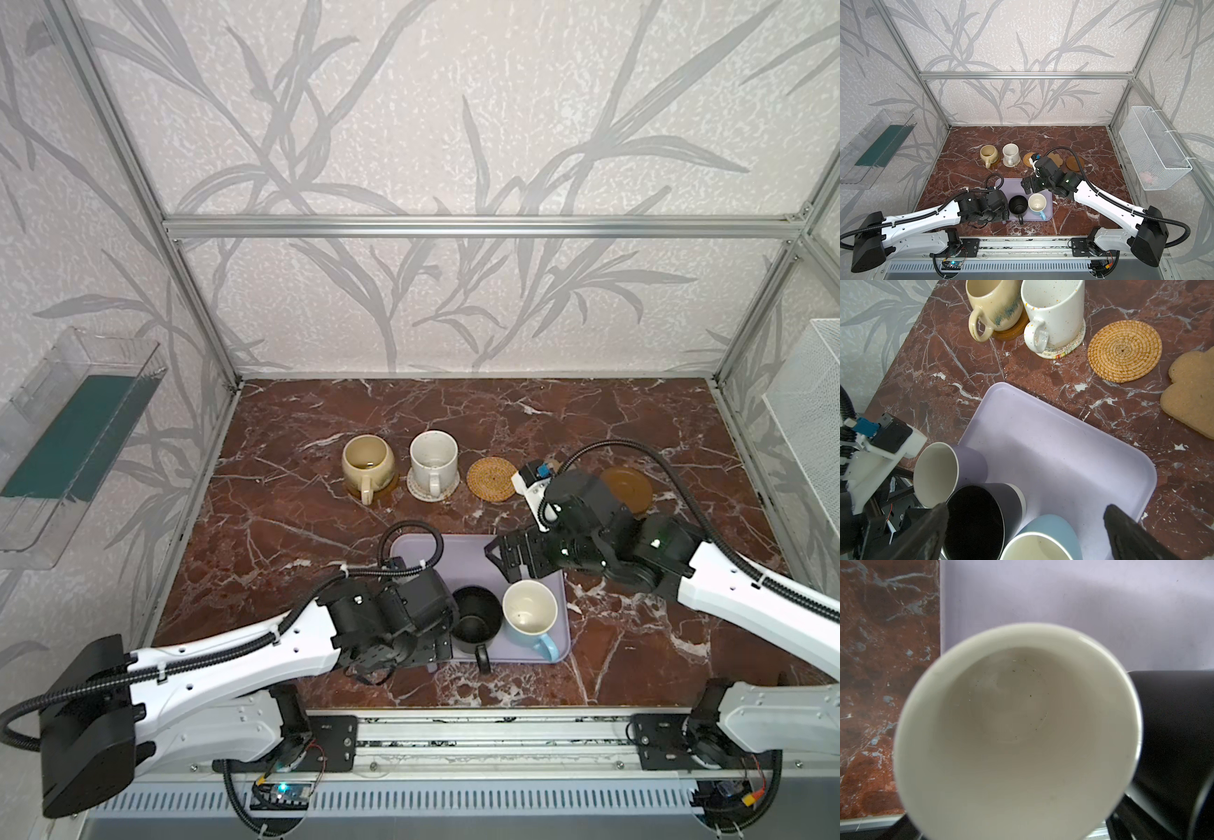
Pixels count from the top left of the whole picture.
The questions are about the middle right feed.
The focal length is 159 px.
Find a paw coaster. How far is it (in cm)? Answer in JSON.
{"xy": [1208, 391], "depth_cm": 21.3}
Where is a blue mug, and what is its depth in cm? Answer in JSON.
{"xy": [1048, 525], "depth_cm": 17.8}
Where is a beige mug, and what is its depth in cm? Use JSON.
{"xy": [996, 301], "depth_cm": 27.4}
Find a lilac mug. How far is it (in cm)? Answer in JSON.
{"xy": [972, 461], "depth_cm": 26.2}
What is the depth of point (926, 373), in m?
0.427
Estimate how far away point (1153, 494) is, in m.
0.215
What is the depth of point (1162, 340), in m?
0.250
